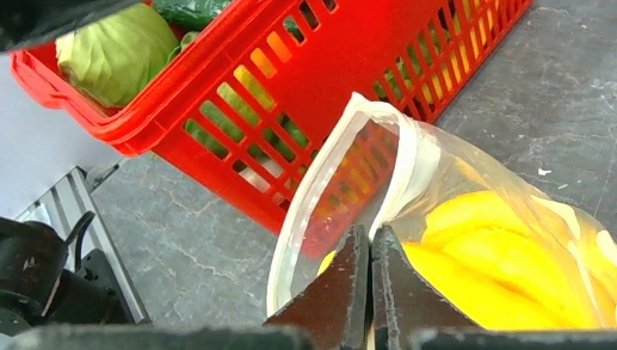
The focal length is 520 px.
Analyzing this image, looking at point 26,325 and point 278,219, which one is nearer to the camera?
point 278,219

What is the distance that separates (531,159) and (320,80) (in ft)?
0.65

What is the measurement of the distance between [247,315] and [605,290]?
348 millimetres

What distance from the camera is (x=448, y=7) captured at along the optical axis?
0.43 m

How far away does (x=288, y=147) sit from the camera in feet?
1.28

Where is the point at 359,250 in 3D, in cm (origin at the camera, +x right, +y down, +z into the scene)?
(1.2, 1.8, 12.0)

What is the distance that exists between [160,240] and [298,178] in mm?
275

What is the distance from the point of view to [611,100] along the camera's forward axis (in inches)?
16.47

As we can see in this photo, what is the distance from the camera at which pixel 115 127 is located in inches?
11.49

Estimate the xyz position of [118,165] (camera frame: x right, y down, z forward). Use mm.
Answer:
(-269, -14, 784)

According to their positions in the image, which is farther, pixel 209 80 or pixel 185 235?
pixel 185 235

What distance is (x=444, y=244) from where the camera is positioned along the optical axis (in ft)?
0.77

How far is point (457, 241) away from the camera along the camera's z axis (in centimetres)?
22.9

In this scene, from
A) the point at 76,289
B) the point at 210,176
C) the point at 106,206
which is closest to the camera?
the point at 210,176

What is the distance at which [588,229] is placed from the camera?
22.0cm

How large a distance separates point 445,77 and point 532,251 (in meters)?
0.30

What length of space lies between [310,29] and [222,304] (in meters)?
0.29

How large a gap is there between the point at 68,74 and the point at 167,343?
0.44 meters

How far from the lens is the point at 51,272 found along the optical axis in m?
0.51

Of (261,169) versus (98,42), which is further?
(98,42)

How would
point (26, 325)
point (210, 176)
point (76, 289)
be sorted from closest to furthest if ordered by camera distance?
point (210, 176) < point (26, 325) < point (76, 289)

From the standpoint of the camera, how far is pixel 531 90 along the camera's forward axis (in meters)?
0.47

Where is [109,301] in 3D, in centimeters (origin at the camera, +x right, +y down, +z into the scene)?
(-20.5, 13.2, 56.8)
